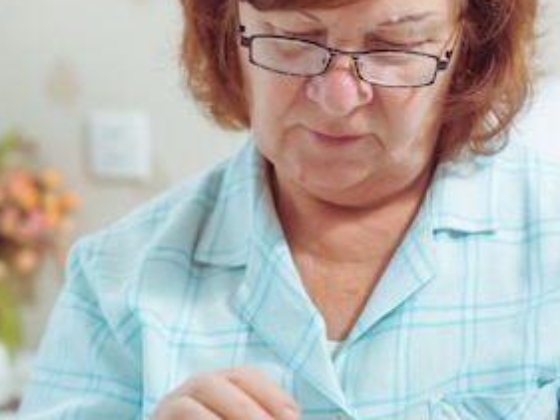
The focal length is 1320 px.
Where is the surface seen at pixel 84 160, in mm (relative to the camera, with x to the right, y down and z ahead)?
(-337, -86, 2264)

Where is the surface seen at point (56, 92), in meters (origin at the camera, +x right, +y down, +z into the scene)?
(-0.38, -0.20, 2.26)

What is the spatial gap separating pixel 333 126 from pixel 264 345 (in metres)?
0.20

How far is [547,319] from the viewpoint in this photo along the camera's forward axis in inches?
42.6

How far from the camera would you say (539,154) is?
3.94 feet

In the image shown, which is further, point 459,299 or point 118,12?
point 118,12

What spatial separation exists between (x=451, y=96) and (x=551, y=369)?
25cm

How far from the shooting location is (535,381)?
1.09 meters

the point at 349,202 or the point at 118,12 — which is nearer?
the point at 349,202

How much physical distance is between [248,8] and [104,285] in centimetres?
29

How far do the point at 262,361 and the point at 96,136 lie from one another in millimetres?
1180

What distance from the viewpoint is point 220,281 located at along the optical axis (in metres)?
1.16

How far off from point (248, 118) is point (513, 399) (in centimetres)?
37

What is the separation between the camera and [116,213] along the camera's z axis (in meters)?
2.26

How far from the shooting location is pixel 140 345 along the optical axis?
1.15 m

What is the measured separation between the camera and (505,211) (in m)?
1.15

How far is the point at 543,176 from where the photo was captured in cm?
118

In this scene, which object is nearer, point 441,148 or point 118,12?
point 441,148

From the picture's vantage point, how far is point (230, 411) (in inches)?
36.1

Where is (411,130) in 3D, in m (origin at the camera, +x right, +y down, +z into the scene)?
(0.11, -0.07, 1.08)

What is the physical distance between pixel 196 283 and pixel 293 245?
94 millimetres
